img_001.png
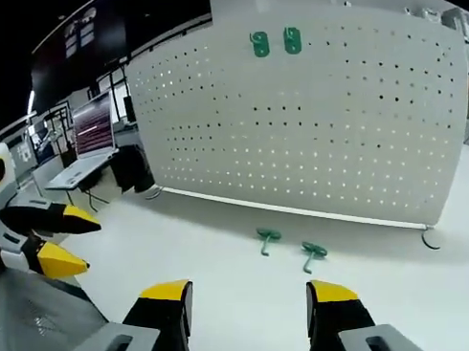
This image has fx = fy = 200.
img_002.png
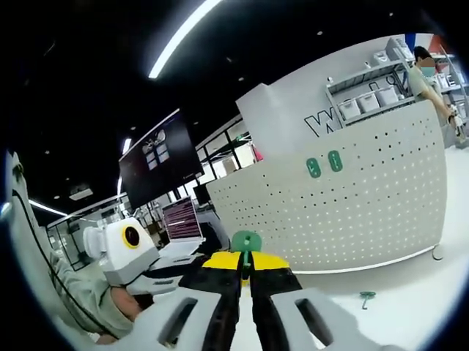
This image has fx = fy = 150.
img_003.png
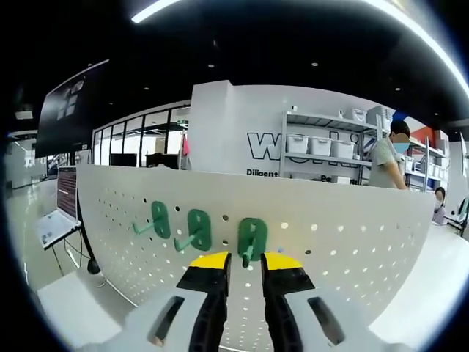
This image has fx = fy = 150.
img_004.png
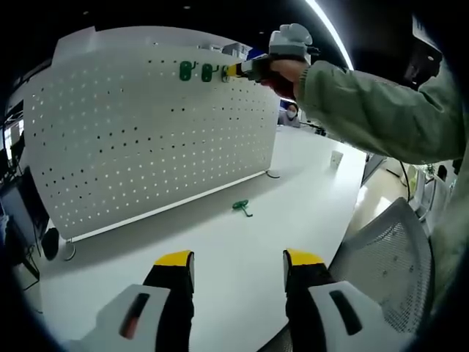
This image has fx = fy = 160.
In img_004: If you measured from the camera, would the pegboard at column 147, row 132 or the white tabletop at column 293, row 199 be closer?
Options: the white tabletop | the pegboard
the pegboard
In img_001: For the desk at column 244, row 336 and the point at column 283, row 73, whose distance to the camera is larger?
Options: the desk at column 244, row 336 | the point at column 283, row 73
the point at column 283, row 73
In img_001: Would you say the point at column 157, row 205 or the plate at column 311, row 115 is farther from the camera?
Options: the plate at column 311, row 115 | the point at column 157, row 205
the point at column 157, row 205
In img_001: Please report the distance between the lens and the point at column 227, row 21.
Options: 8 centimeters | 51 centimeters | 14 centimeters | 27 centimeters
27 centimeters
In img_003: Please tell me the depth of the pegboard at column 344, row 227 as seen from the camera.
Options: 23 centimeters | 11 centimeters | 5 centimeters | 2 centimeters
11 centimeters
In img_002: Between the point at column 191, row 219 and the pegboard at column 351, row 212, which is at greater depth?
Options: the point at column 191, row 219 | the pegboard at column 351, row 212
the point at column 191, row 219
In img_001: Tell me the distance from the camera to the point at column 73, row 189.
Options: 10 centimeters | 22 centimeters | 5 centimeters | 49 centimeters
49 centimeters
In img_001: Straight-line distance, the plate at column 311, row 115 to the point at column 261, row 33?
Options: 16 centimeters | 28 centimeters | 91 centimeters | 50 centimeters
16 centimeters
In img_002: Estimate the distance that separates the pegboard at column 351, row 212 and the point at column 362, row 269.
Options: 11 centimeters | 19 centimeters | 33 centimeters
19 centimeters
